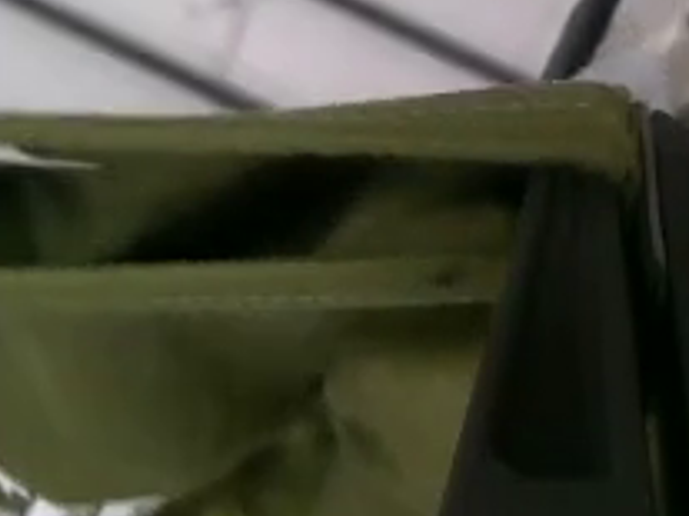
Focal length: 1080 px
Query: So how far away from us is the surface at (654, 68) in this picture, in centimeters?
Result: 53.8 cm, roughly.
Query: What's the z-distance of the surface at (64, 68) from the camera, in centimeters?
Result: Close to 102.6 cm.
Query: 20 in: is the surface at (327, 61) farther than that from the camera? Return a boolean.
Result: True
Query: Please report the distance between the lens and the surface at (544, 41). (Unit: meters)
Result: It's roughly 1.049 m from the lens.
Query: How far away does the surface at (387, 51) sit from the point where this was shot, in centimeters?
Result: Maybe 103.9 cm.
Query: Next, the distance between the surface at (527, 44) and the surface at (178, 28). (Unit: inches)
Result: I get 13.2 in.
